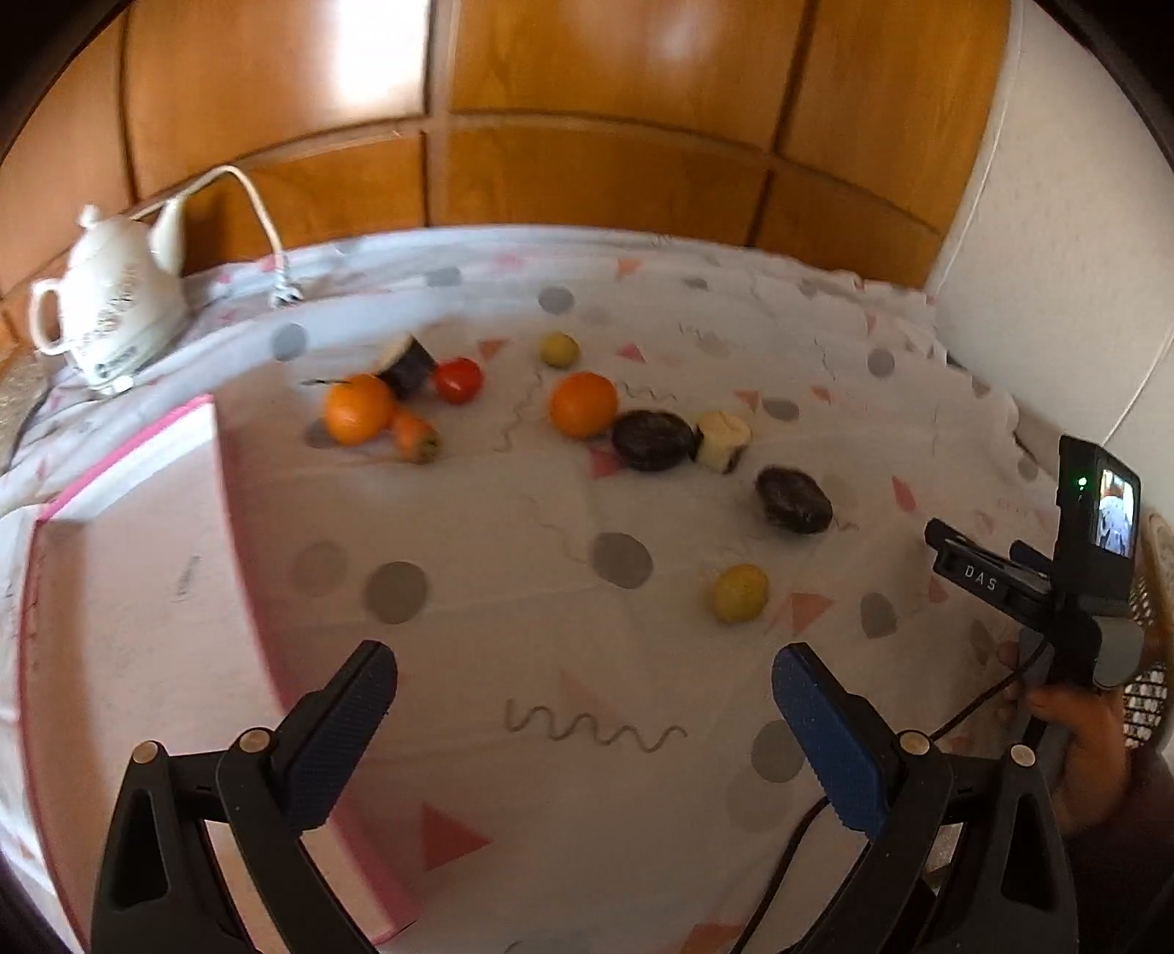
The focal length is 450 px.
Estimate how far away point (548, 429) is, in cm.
25.9
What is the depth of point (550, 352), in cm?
29.3
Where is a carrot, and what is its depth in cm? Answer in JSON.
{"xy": [417, 442], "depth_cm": 22.0}
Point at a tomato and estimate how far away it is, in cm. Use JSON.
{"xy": [458, 379], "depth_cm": 25.2}
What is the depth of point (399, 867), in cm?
11.3
